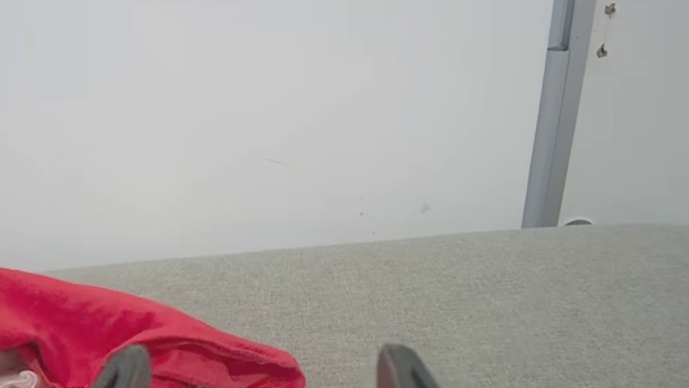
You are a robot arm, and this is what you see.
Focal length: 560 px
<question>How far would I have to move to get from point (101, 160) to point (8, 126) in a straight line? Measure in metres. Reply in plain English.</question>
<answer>It comes to 0.090 m.</answer>
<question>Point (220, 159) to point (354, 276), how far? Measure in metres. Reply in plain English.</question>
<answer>Around 0.235 m, point to point.</answer>
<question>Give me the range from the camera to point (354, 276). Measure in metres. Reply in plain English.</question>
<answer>Roughly 0.360 m.</answer>
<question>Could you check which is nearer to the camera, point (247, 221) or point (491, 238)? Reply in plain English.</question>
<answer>The closer one is point (491, 238).</answer>
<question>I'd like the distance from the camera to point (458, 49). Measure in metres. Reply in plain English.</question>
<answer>I'd say 0.544 m.</answer>
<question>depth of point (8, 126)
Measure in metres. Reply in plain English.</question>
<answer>Roughly 0.492 m.</answer>
